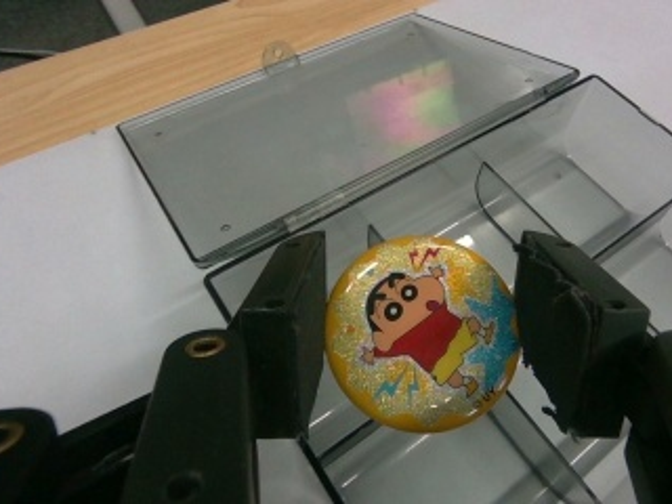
Q1. width of the round badge near (421, 343)? Reply in plain English.
A1. I'd estimate 3.7 centimeters.

